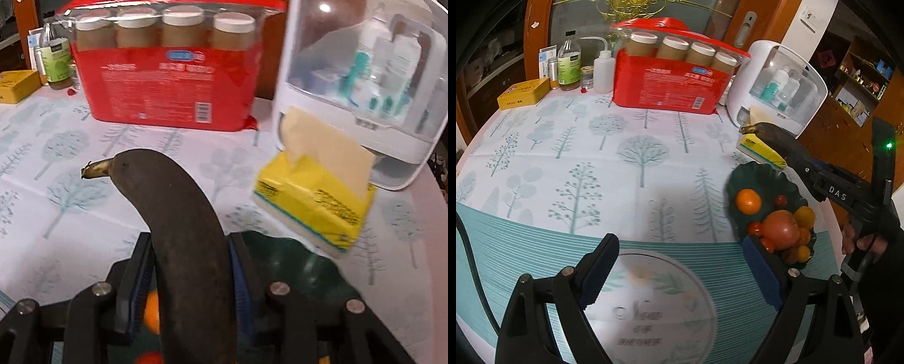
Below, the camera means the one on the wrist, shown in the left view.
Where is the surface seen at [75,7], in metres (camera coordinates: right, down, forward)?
(-0.207, -0.255, 0.265)

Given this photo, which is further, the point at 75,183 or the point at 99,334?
the point at 75,183

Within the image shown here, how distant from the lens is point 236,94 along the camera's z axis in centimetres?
35.9

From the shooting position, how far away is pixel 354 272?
10.12 inches

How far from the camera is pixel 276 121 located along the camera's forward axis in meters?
0.356

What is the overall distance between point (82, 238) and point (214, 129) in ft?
0.851

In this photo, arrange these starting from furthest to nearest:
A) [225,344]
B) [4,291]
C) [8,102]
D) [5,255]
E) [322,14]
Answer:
[8,102], [322,14], [5,255], [4,291], [225,344]

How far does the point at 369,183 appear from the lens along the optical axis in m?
0.284

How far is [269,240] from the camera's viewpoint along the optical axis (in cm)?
25.2

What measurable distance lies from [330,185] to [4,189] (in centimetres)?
43.7

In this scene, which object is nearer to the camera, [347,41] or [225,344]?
[225,344]

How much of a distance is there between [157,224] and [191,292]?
34mm

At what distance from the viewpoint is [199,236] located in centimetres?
10.3

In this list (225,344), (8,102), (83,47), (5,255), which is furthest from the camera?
(8,102)

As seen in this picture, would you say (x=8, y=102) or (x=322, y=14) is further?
(x=8, y=102)

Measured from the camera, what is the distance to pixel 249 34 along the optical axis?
0.294m

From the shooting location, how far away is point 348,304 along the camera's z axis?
0.073m

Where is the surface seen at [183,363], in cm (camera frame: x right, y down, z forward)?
(-1.3, 7.2, 8.3)

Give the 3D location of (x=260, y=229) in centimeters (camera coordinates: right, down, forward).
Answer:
(4.3, 5.4, 29.2)

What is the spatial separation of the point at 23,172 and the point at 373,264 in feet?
1.643

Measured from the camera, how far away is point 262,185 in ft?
0.961

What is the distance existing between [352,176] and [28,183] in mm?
431

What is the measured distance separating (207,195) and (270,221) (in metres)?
0.083
